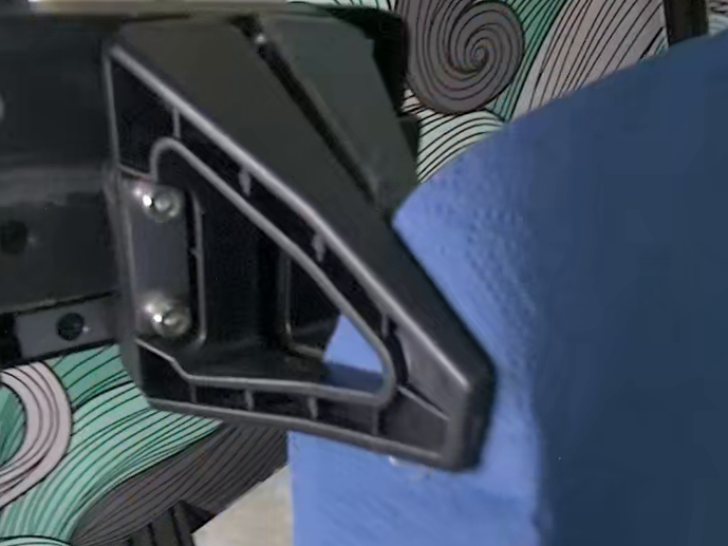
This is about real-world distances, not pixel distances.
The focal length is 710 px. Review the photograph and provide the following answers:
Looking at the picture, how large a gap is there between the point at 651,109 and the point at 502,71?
0.685 metres

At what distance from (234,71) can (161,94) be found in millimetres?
12

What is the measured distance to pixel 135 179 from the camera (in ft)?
0.404

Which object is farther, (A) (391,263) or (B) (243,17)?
(B) (243,17)

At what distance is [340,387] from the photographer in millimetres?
106

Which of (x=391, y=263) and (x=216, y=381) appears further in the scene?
(x=216, y=381)

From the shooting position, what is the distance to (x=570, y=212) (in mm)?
95

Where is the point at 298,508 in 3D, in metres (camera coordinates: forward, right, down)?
(0.115, -0.011, 0.037)

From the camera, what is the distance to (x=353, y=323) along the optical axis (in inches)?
3.96

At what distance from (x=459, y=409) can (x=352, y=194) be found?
3.3 centimetres

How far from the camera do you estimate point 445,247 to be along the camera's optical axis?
9.6 cm

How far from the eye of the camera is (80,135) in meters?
0.124

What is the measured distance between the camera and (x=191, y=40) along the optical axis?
11.9cm

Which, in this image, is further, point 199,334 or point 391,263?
point 199,334

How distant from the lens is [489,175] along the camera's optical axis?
0.094 meters

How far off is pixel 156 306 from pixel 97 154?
0.026m

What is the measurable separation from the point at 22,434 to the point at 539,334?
722 mm

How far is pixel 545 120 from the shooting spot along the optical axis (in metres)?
0.095

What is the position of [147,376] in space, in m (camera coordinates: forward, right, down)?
(0.133, -0.041, 0.019)

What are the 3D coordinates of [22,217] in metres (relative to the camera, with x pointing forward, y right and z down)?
(0.131, -0.061, -0.009)

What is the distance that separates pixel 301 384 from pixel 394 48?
0.086 metres
